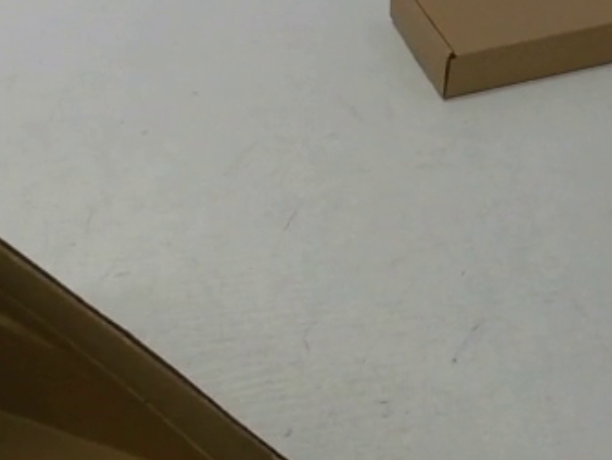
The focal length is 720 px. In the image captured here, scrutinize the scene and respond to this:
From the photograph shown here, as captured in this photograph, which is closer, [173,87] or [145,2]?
[173,87]

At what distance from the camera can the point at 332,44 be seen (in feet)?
1.42

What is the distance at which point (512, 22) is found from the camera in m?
0.39

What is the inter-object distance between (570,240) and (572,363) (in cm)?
6.4

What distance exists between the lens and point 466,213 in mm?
333

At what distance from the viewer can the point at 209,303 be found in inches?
11.90

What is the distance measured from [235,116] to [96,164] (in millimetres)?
77

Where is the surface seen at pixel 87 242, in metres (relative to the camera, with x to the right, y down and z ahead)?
(-0.102, 0.006, 0.331)

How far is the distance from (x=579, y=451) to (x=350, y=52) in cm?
26.1

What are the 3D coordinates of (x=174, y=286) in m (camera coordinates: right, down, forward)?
(-0.057, 0.025, 0.310)

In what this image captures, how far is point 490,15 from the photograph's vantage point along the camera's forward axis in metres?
0.40

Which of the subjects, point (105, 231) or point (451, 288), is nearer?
point (451, 288)

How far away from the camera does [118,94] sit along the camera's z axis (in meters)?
0.41

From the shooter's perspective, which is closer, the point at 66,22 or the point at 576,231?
the point at 576,231

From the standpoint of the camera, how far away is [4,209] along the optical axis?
34.9cm

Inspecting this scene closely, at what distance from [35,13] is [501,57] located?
0.30 m

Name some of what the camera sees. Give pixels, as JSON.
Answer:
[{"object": "long wall", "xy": [32, 308]}]

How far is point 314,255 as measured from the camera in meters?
0.32
